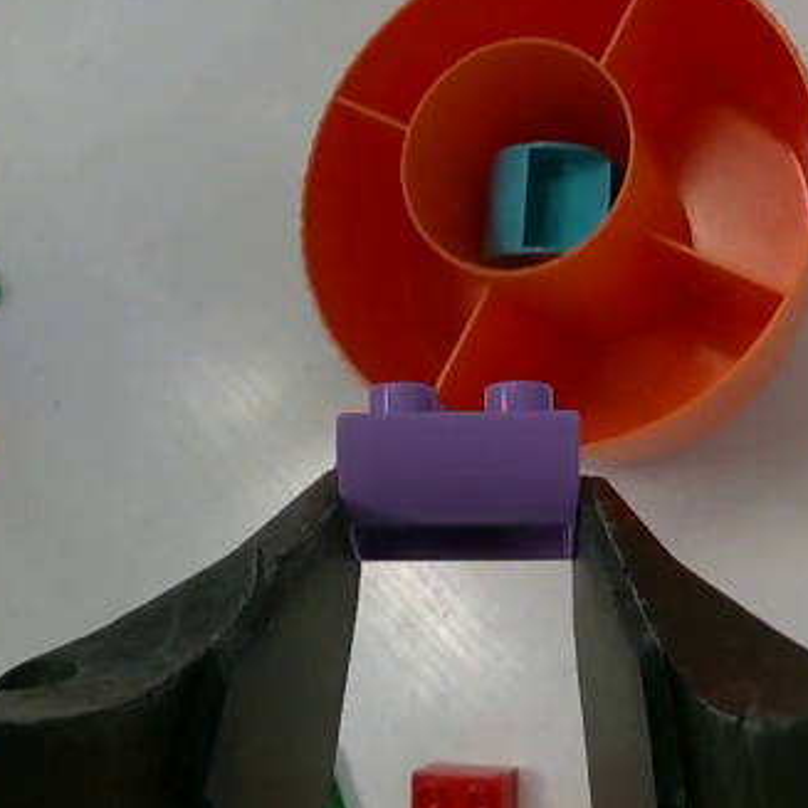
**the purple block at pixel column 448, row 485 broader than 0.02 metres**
Yes.

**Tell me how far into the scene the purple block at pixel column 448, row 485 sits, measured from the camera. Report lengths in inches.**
4.9 inches.

